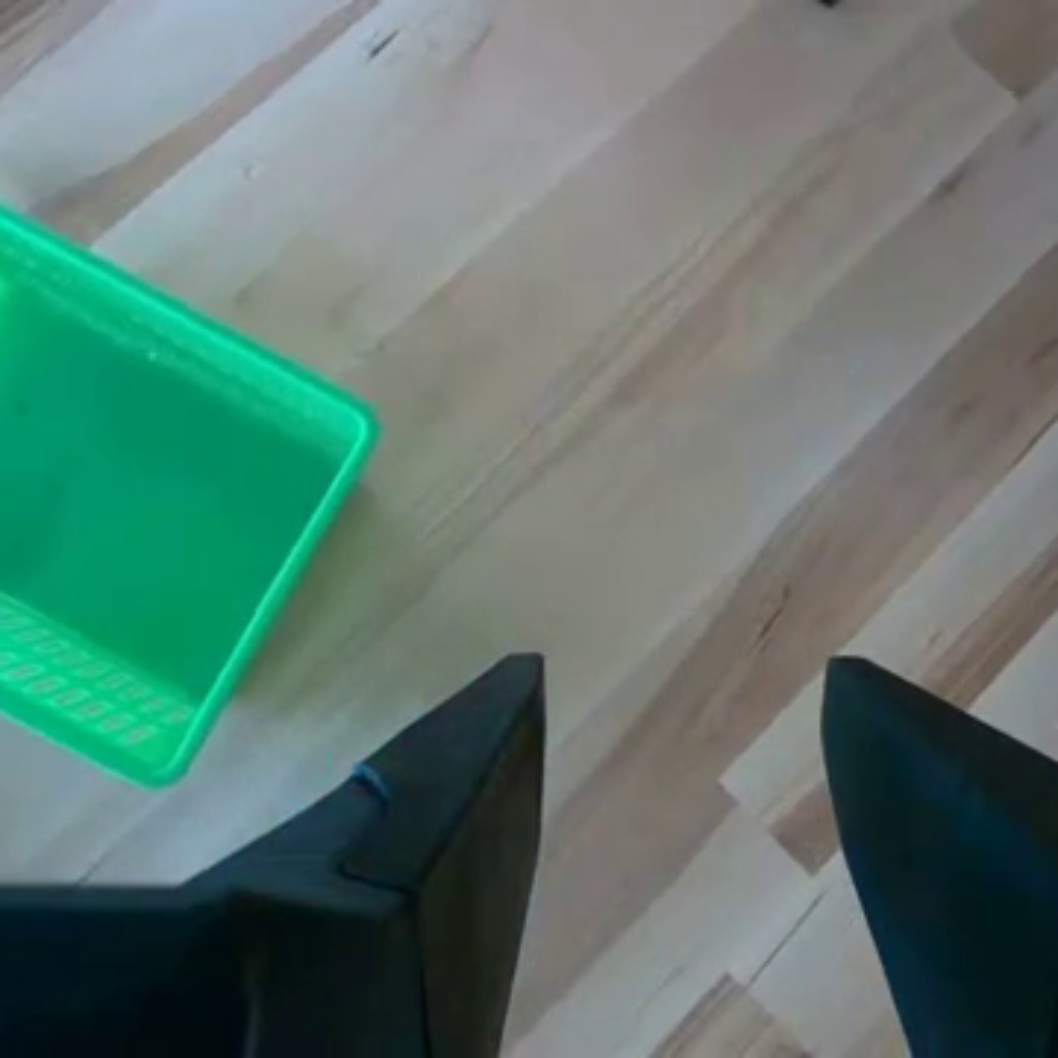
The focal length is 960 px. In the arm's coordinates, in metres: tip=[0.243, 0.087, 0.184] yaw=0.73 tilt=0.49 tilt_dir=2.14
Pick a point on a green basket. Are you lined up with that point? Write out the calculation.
Green basket: at (4, 459)
Where the gripper would land: (597, 682)
Offset right in the picture ≈ -0.187 m
Offset up in the picture ≈ 0.070 m
Picture right, in the arm's axes = (cos(yaw), sin(yaw)) = (cos(0.73), sin(0.73)) = (0.745, 0.667)
Picture up, in the arm's axes = (-sin(yaw), cos(yaw)) = (-0.667, 0.745)
Move = offset right × picture right + offset up × picture up = -0.187 × (0.745, 0.667) + 0.070 × (-0.667, 0.745) = (-0.186, -0.073) m
New position = tip + move = (0.243, 0.087) + (-0.186, -0.073) = (0.057, 0.014) m
Distance to move = √((-0.186)² + (-0.073)²) = 0.200 m
Lined up (within 0.02 m)? 0.200 ≥ 0.02, so no
